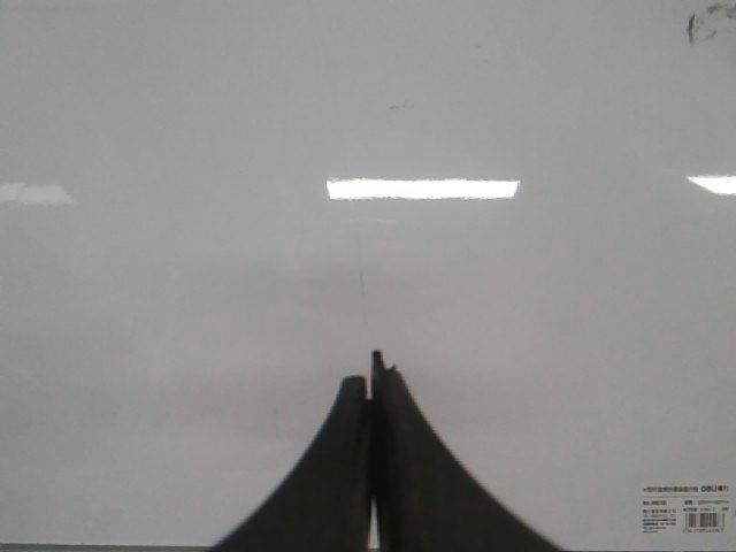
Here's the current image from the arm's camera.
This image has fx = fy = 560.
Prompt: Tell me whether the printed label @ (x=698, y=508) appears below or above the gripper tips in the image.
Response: below

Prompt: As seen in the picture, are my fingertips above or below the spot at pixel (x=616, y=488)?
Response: above

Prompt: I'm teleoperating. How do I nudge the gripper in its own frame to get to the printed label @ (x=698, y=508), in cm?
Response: right by 18.3, down by 17.1, forward by 15.5

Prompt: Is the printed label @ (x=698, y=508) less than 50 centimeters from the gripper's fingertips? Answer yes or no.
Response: yes

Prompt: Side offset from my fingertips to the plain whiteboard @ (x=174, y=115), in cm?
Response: left by 10.9

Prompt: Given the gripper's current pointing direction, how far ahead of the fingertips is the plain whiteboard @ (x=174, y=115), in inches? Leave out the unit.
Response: 8.8

